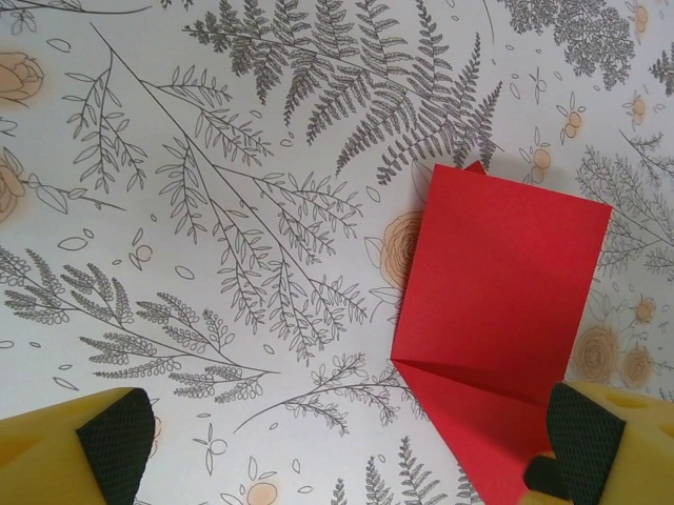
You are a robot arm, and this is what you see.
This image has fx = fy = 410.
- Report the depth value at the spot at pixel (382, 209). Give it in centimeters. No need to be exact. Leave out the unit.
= 20
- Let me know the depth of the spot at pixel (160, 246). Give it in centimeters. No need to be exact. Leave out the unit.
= 16
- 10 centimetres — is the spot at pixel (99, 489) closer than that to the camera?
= Yes.
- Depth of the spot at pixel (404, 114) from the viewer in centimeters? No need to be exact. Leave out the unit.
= 20
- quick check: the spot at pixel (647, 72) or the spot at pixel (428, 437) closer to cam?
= spot at pixel (428, 437)
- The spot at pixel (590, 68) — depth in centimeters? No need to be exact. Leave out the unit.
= 25
